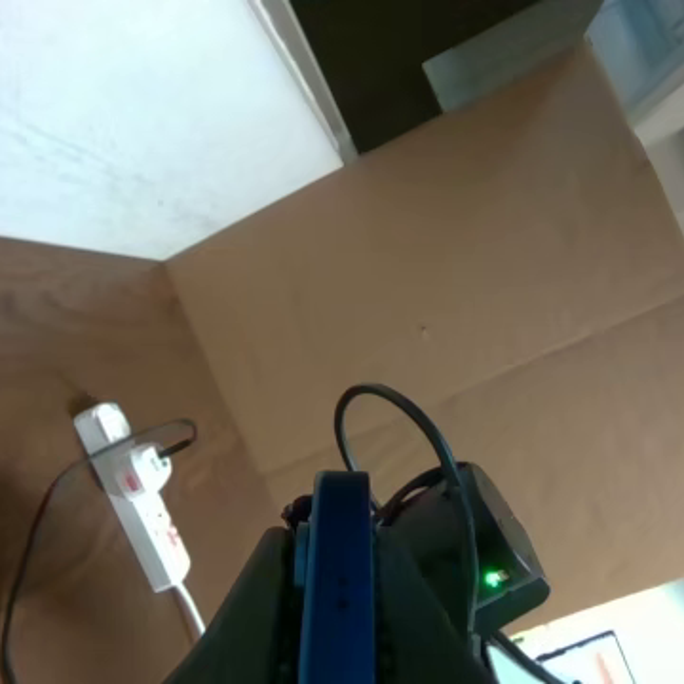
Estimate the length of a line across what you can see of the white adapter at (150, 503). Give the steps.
True size: about 20.4 cm
Edge pixels: (101, 403), (185, 572)
Size in the image = sqrt((185 - 101)^2 + (572 - 403)^2) = 189 px
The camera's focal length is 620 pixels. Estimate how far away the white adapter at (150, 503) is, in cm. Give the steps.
Depth = focal length * true size / size in the image = 620 * 20.4 / 189 = 66.9 cm
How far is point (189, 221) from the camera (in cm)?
90.3
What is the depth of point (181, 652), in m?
0.647
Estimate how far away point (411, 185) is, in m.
0.976
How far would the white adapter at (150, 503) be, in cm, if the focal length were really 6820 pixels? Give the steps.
Depth = focal length * true size / size in the image = 6820 * 20.4 / 189 = 736.1 cm
